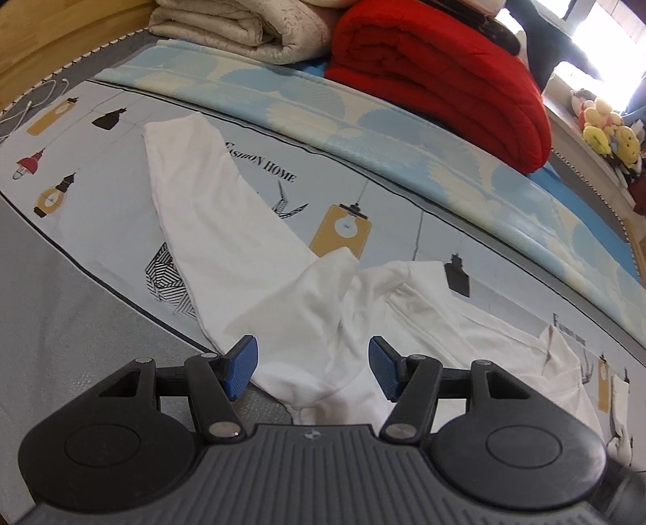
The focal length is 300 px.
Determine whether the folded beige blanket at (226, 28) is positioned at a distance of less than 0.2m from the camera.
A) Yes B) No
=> B) No
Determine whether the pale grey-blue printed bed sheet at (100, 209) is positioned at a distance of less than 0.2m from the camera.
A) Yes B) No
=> B) No
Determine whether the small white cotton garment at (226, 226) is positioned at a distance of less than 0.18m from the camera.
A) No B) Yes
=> A) No
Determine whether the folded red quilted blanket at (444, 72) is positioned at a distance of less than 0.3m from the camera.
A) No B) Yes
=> A) No
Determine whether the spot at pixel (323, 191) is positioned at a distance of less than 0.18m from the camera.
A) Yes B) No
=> B) No
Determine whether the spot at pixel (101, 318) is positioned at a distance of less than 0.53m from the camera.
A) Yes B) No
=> A) Yes
